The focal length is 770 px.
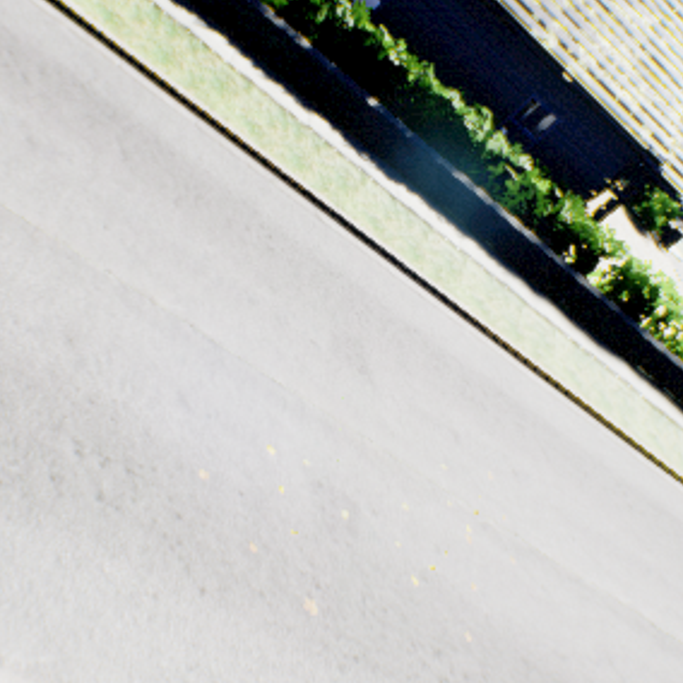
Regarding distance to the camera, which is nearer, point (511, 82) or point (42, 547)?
point (42, 547)

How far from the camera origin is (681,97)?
1878 cm

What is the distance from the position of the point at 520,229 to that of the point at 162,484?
1159 cm

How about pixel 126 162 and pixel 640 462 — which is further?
pixel 640 462

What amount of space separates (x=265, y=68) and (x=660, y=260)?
20723mm

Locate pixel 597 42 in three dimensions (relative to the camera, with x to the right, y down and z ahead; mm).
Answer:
(6045, -7082, 17473)

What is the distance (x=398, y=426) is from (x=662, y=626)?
17.9 ft

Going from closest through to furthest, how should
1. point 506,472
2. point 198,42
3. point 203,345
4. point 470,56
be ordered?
1. point 203,345
2. point 506,472
3. point 198,42
4. point 470,56

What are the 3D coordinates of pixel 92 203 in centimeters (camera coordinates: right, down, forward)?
(-282, -160, 869)

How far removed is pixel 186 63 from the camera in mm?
12082

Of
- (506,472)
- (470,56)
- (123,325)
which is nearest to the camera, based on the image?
(123,325)

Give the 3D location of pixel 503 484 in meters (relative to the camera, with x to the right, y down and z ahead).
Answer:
(2.34, 2.01, 11.21)

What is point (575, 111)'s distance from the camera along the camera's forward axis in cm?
1786

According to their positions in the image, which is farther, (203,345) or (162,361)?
(203,345)

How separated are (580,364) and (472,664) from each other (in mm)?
8915

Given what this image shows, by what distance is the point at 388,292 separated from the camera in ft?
40.6

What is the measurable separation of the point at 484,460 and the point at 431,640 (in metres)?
3.45

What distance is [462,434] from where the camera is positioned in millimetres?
11278

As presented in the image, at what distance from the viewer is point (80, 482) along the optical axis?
6548 millimetres

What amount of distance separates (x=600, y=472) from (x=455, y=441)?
162 inches

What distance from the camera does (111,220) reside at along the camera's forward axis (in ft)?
28.7

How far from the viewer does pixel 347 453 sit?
30.1ft

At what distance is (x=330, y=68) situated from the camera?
14.5 m
